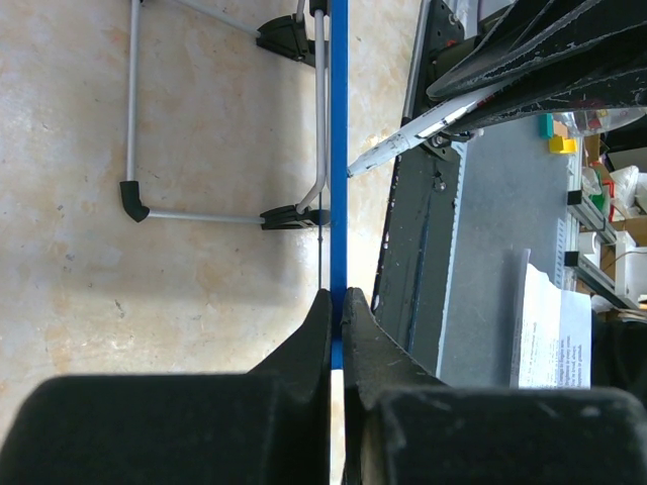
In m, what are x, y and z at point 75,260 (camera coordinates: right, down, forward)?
(-0.141, 0.010, 0.253)

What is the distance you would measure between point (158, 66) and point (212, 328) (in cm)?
18.2

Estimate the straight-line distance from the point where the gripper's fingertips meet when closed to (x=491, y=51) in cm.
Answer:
12.8

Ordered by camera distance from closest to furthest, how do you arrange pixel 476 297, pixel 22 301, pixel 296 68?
1. pixel 22 301
2. pixel 296 68
3. pixel 476 297

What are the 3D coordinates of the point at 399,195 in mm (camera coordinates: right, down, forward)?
(82, -50, 467)

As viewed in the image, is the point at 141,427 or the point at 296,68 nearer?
the point at 141,427

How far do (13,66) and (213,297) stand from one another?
17.7cm

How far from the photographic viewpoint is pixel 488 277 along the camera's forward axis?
594mm

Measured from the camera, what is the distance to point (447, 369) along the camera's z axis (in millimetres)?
507

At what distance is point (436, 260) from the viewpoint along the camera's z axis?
0.505 m

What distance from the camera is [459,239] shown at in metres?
0.544

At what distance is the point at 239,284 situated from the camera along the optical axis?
327 mm

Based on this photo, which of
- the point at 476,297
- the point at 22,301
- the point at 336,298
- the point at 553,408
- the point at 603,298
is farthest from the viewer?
the point at 603,298

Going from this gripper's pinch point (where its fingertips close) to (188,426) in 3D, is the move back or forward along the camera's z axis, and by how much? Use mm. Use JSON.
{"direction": "back", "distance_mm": 117}

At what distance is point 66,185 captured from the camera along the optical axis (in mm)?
252

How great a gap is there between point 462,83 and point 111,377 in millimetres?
176

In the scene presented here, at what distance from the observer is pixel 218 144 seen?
1.054 feet

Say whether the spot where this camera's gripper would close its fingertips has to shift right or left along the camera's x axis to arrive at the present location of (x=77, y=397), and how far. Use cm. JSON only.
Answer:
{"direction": "left", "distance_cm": 2.5}

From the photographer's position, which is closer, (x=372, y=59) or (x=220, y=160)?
(x=220, y=160)

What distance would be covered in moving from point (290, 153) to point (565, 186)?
69.4cm

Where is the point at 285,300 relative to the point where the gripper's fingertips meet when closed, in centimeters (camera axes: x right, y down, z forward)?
(-3.6, 2.8, 20.6)

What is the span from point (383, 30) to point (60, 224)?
0.373 m

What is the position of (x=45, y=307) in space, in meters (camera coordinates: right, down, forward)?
(-0.151, 0.036, 0.242)

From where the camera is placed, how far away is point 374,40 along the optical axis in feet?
1.487

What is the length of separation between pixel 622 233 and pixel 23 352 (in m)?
1.169

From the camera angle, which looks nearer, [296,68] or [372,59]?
[296,68]

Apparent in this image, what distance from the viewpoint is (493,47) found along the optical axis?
186 mm
